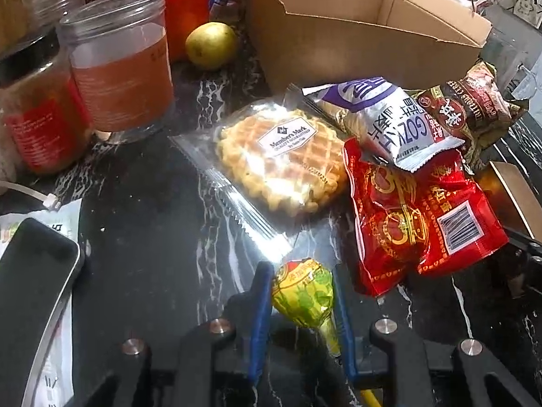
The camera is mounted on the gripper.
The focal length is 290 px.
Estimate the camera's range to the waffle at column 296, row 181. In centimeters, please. 17
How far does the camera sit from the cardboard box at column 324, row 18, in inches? 8
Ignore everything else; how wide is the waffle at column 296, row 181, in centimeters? 8
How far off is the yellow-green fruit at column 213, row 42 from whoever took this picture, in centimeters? 25
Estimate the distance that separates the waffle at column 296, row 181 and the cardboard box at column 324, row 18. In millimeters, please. 133
